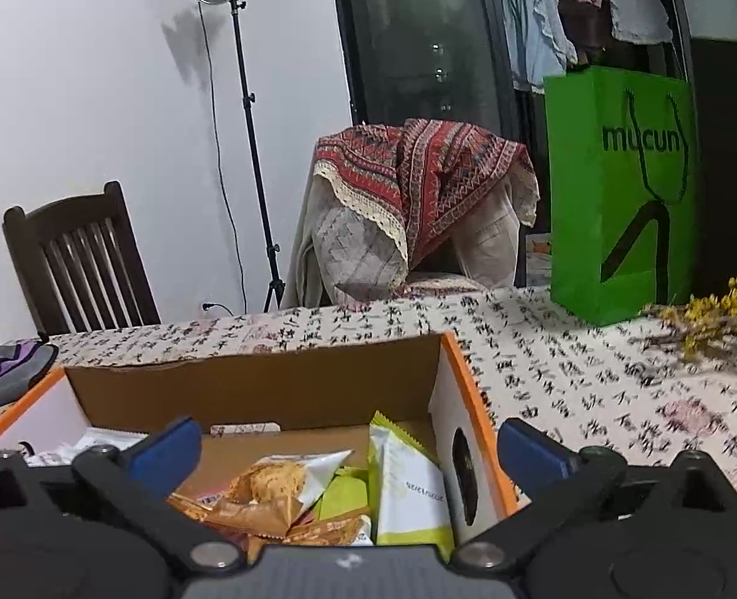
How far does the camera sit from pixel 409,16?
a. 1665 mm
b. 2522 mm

a.

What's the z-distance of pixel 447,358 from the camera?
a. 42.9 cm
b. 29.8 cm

b.

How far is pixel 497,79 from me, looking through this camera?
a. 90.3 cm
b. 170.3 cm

b.

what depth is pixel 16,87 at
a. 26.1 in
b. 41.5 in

a.

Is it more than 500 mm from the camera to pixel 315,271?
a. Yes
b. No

a.

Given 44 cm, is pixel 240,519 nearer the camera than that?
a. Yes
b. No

a.

